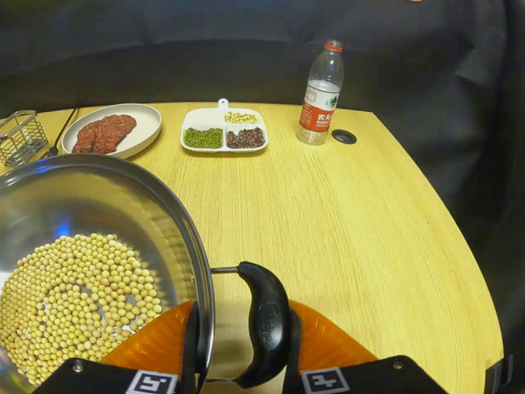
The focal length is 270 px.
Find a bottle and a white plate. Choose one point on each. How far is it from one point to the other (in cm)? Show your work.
Bottle: pixel (325, 74), depth ≈ 39.4 cm
White plate: pixel (206, 118), depth ≈ 52.3 cm
Gap across the image ≈ 21.6 cm
Depth gap = 52.3 − 39.4 = 12.9 cm
Straight-line distance = √(gap across the image² + depth gap²) = √(21.6² + 12.9²) = 25.2 cm
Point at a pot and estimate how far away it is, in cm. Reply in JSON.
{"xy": [80, 193], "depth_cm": 21.7}
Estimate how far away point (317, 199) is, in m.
0.39
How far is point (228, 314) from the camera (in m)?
0.26
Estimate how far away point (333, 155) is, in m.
0.47
